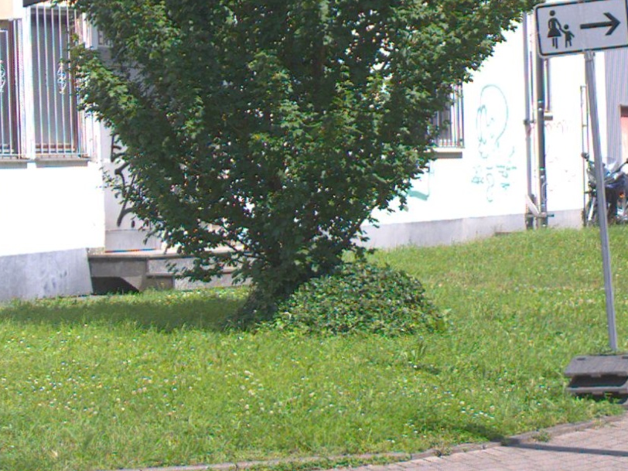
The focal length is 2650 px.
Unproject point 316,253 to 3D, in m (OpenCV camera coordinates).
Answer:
(0.02, 0.13, 19.10)

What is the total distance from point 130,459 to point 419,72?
5.98m

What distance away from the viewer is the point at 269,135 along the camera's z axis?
19356 mm

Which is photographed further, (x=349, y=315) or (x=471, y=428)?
(x=349, y=315)

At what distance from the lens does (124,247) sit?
89.0 feet

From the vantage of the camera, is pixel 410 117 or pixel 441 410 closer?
pixel 441 410

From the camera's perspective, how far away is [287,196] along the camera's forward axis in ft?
63.7

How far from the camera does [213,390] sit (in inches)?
607

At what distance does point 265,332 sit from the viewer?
63.1 ft

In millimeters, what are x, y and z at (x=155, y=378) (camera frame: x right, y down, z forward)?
(-973, 876, 16336)

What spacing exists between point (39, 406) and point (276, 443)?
1.87 metres

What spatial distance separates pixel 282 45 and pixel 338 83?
84 cm

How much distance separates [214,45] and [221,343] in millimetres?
2328

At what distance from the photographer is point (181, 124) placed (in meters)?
19.4

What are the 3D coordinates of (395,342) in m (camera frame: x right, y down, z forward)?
(0.56, 0.73, 18.18)

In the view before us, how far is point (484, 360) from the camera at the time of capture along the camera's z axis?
17.4 meters

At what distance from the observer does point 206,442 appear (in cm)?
1398

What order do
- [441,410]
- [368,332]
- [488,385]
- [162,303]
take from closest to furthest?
[441,410] → [488,385] → [368,332] → [162,303]

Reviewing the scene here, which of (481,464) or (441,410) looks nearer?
(481,464)

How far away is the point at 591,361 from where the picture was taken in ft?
58.0

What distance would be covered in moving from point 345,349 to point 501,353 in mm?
1063

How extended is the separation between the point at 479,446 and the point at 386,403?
44.8 inches

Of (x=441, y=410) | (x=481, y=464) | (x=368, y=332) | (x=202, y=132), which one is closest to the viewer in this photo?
(x=481, y=464)
